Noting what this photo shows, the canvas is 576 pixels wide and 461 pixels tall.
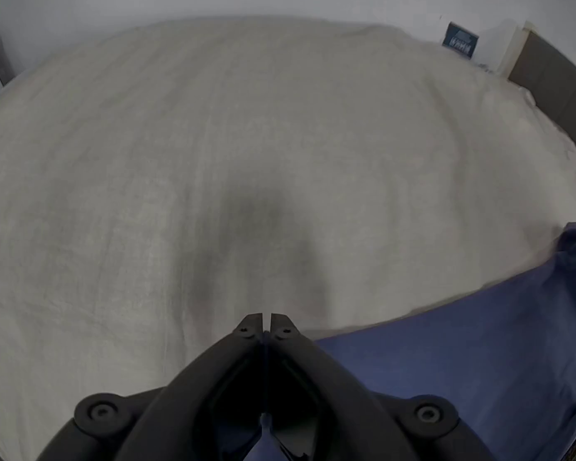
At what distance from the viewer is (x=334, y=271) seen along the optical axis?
5.92 inches

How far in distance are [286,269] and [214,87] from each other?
224mm

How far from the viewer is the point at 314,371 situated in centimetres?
6.8

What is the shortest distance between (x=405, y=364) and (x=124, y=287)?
188mm

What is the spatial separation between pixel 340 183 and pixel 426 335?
13.1cm

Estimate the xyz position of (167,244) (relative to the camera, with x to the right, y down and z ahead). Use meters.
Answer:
(-0.080, 0.011, 0.143)

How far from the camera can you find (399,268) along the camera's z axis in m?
0.156

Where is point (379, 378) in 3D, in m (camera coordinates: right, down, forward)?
(0.057, 0.091, 0.120)

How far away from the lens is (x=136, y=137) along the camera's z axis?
0.602 feet

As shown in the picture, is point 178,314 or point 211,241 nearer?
point 178,314

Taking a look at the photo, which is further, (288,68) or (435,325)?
(288,68)

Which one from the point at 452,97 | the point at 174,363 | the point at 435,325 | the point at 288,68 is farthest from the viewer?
the point at 452,97

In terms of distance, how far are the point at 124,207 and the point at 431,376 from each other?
0.253 m

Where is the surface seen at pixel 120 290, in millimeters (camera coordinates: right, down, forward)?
(-107, 42, 124)

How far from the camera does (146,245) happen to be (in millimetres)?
140

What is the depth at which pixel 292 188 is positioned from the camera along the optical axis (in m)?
0.174

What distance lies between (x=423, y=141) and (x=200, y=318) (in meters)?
0.272

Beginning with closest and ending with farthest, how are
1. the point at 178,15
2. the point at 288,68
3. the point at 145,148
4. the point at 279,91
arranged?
the point at 145,148
the point at 279,91
the point at 288,68
the point at 178,15

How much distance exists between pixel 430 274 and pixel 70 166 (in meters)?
0.338

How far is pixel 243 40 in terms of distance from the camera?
32.5 cm

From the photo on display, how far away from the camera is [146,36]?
1.167 feet

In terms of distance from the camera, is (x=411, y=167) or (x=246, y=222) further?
(x=411, y=167)

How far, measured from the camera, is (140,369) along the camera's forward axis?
0.350 feet
